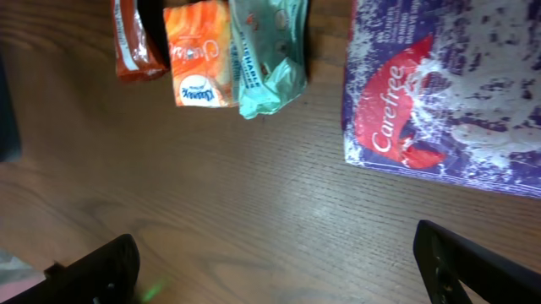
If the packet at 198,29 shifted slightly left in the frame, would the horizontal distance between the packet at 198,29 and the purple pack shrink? no
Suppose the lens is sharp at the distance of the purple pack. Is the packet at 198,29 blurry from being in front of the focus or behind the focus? behind the focus
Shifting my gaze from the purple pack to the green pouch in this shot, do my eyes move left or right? left
